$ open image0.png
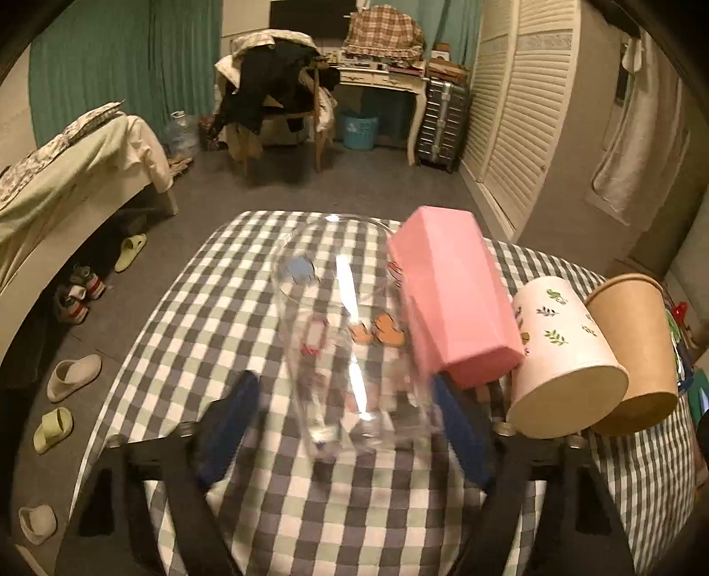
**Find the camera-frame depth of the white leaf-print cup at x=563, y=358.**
around 8.9 cm

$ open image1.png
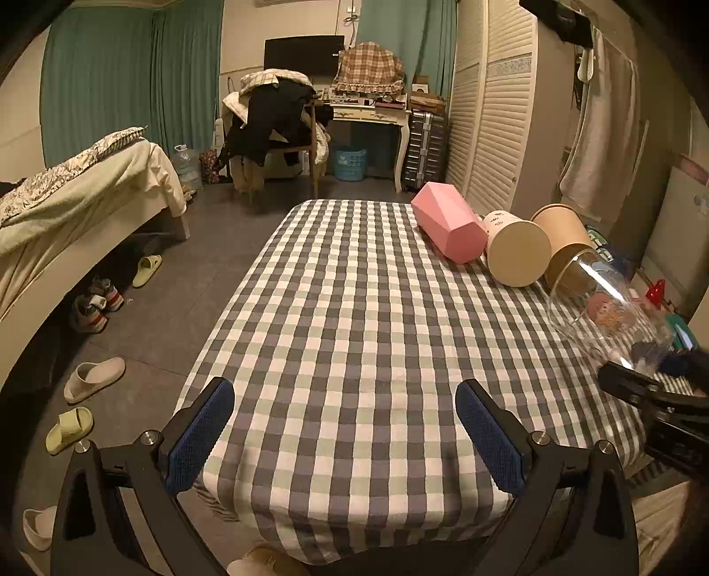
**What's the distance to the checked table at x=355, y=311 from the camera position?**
around 20.3 cm

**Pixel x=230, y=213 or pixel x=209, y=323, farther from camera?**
pixel x=230, y=213

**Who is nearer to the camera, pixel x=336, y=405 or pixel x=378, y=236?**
pixel x=336, y=405

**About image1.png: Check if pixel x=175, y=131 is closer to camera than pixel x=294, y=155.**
nope

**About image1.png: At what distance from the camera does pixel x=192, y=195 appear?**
around 188.2 cm

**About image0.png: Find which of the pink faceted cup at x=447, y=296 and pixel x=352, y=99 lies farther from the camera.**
pixel x=352, y=99

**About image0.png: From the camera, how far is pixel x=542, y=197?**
around 75.1 cm

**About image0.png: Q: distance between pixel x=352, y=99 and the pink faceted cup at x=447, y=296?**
around 236.1 cm

